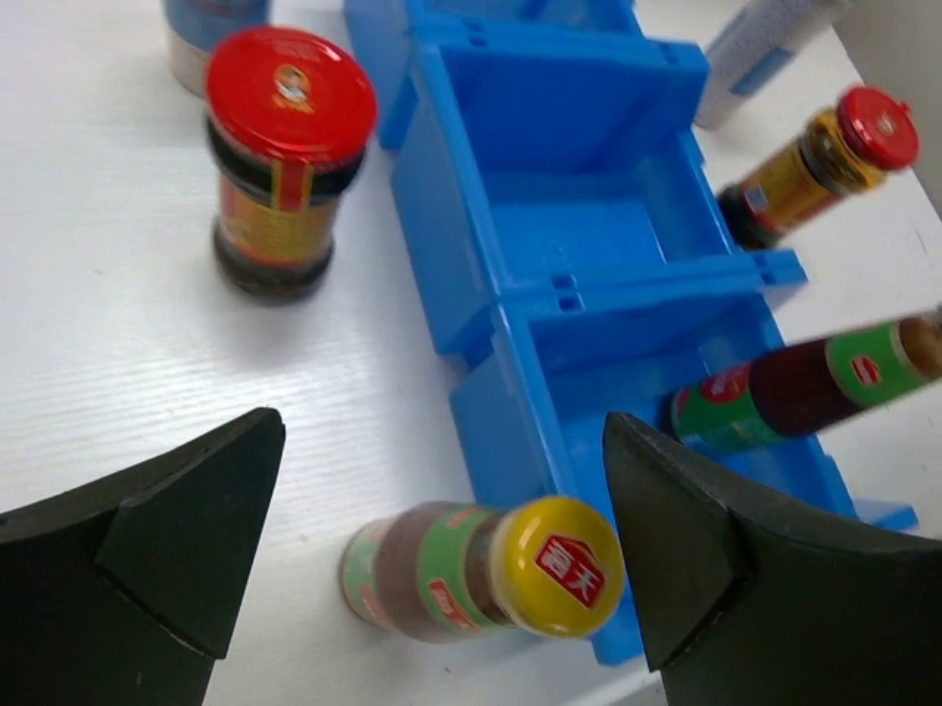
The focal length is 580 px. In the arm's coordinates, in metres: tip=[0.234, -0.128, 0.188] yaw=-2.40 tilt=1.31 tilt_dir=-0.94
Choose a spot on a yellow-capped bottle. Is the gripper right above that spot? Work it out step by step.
Yellow-capped bottle: pixel (443, 572)
Where the gripper would land: (323, 514)
Error right in the picture ≈ 0.014 m
Error up in the picture ≈ -0.035 m
Picture right, in the arm's axes = (cos(yaw), sin(yaw)) = (cos(-2.40), sin(-2.40)) = (-0.737, -0.675)
Picture up, in the arm's axes = (-sin(yaw), cos(yaw)) = (0.675, -0.737)
Move = error right * picture right + error up * picture up = 0.014 * (-0.737, -0.675) + (-0.035) * (0.675, -0.737) = (-0.034, 0.016) m
New position = tip + move = (0.234, -0.128) + (-0.034, 0.016) = (0.200, -0.112) m
Length of the move = sqrt((-0.034)^2 + 0.016^2) = 0.038 m
Lined up (within 0.02 m)? 0.038 >= 0.02, so no
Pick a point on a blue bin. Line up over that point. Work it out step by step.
Blue bin: pixel (532, 408)
Where the gripper would land: (323, 514)
Error right in the picture ≈ 0.063 m
Error up in the picture ≈ 0.032 m
Picture right, in the arm's axes = (cos(yaw), sin(yaw)) = (cos(-2.40), sin(-2.40)) = (-0.737, -0.675)
Picture up, in the arm's axes = (-sin(yaw), cos(yaw)) = (0.675, -0.737)
Move = error right * picture right + error up * picture up = 0.063 * (-0.737, -0.675) + 0.032 * (0.675, -0.737) = (-0.025, -0.066) m
New position = tip + move = (0.234, -0.128) + (-0.025, -0.066) = (0.209, -0.194) m
Length of the move = sqrt((-0.025)^2 + (-0.066)^2) = 0.071 m
Already lined up (within 0.02 m)? 0.071 >= 0.02, so no
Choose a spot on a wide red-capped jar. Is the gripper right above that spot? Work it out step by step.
Wide red-capped jar: pixel (292, 102)
Where the gripper would land: (323, 514)
Error right in the picture ≈ -0.048 m
Error up in the picture ≈ 0.132 m
Picture right, in the arm's axes = (cos(yaw), sin(yaw)) = (cos(-2.40), sin(-2.40)) = (-0.737, -0.675)
Picture up, in the arm's axes = (-sin(yaw), cos(yaw)) = (0.675, -0.737)
Move = error right * picture right + error up * picture up = -0.048 * (-0.737, -0.675) + 0.132 * (0.675, -0.737) = (0.124, -0.065) m
New position = tip + move = (0.234, -0.128) + (0.124, -0.065) = (0.358, -0.193) m
Length of the move = sqrt(0.124^2 + (-0.065)^2) = 0.140 m
Lined up (within 0.02 m)? 0.140 >= 0.02, so no
